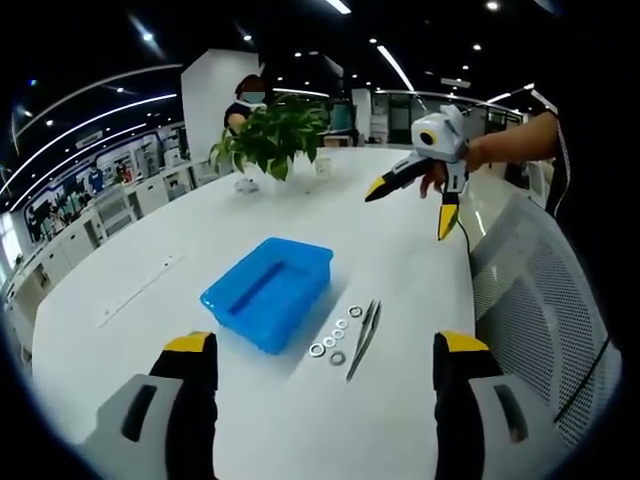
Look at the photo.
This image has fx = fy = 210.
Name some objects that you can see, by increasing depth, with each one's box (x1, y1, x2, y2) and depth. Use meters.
1. metal washer: [329, 351, 346, 366], 0.215 m
2. metal washer: [309, 343, 326, 358], 0.227 m
3. metal tweezers: [346, 300, 381, 382], 0.259 m
4. metal washer: [348, 305, 363, 318], 0.274 m
5. blue plastic tray: [200, 238, 333, 354], 0.308 m
6. green potted plant: [209, 95, 327, 181], 0.524 m
7. white cabinet: [136, 175, 169, 216], 1.844 m

